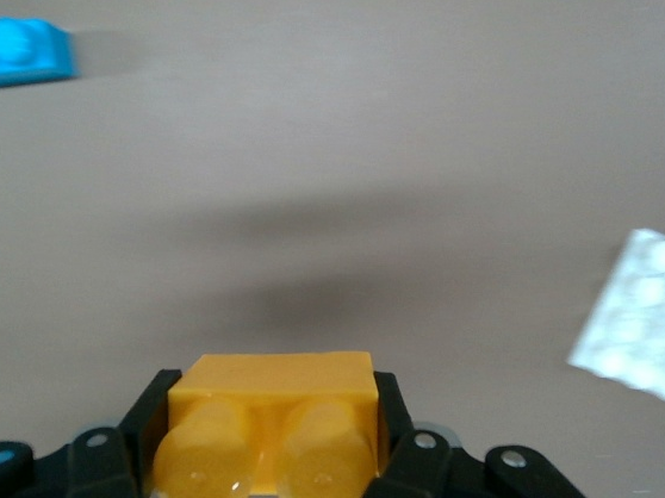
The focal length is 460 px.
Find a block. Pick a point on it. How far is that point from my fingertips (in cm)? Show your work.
Where the fingertips would meet: at (276, 392), depth ≈ 16.4 cm
Block: at (284, 425), depth ≈ 13.1 cm
Ahead = object depth − fingertip depth = 13.1 − 16.4 = -3.3 cm
Right of the fingertips ≈ 0.4 cm
Down from the fingertips ≈ -0.3 cm
Distance = √(ahead² + right² + down²) = √((-3.3)² + 0.4² + (-0.3)²) = 3.3 cm
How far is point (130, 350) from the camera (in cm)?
37.8
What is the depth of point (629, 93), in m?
0.363
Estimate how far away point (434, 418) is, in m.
0.402
